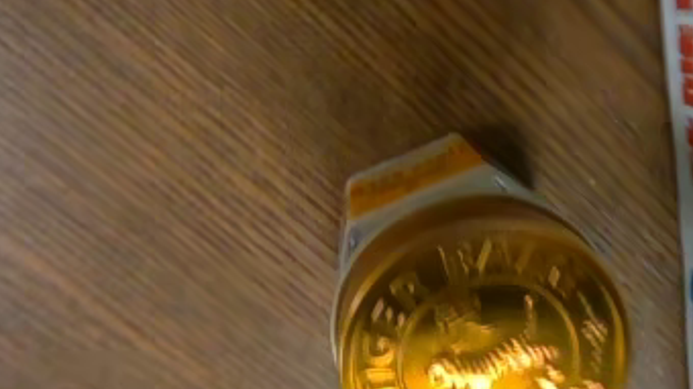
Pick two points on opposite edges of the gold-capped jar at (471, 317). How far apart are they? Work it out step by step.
Actual size ≈ 3.5 cm
Edges: (341, 372), (600, 263)
Size in the image = √((600 - 341)² + (372 - 263)²) = 281 px
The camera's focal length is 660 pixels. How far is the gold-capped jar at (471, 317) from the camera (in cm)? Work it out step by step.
Distance = focal length × actual size / size in the image = 660 × 3.5 / 281 = 8.2 cm
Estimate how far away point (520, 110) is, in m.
0.13
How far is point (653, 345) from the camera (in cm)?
14.6
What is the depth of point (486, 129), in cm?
13.1
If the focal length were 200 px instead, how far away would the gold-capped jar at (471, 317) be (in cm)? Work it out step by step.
Distance = focal length × actual size / size in the image = 200 × 3.5 / 281 = 2.5 cm
